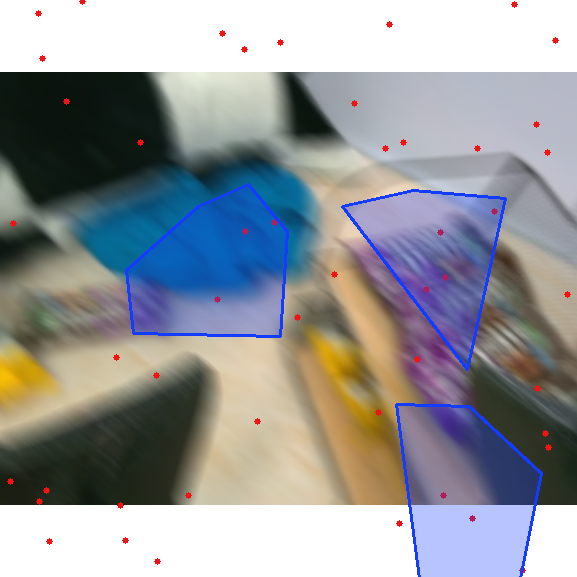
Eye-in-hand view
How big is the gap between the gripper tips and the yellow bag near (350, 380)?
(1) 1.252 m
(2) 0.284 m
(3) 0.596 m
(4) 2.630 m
2
